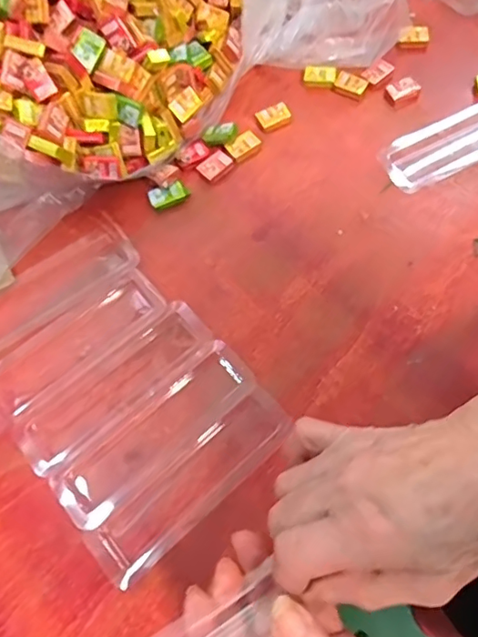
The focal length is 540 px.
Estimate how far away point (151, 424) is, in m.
0.344
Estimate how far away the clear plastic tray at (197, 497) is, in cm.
33.7
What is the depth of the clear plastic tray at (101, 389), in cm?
36.1
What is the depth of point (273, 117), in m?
0.431
